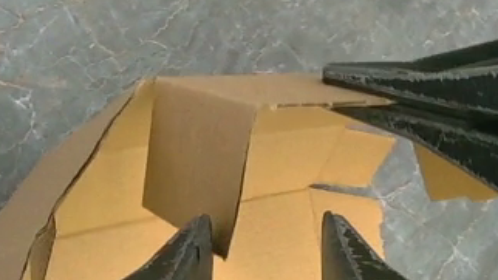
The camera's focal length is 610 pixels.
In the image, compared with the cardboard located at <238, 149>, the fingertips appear lower.
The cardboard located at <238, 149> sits 2 centimeters from the gripper's fingertips.
